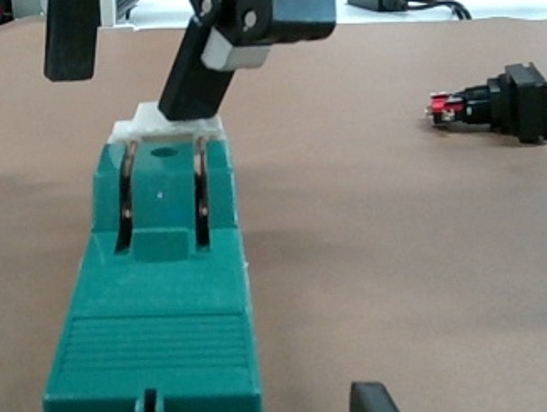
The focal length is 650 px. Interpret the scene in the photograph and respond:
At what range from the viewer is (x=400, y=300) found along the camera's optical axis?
21.9 centimetres

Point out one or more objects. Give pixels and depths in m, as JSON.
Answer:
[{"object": "load switch", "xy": [154, 354], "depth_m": 0.137}]

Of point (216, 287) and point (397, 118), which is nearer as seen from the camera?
point (216, 287)

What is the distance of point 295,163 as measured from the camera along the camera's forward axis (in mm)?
332

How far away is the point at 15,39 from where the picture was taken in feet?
2.09

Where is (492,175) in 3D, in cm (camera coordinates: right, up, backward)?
(10.4, 1.5, -32.4)

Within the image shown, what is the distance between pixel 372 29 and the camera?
71.2 cm

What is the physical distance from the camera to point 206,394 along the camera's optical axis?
128 mm

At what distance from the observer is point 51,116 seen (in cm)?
39.7

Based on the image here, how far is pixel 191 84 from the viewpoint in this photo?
21.5 centimetres

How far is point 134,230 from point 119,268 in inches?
0.60

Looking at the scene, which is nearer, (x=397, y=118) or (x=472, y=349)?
(x=472, y=349)

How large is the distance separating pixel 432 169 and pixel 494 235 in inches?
2.76

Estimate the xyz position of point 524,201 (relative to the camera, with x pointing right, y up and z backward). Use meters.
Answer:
(0.108, 0.002, -0.296)

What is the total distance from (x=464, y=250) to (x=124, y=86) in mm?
299

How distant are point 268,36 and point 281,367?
0.09 meters

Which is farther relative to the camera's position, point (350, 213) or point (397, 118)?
point (397, 118)

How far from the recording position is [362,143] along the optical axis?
36.2 centimetres
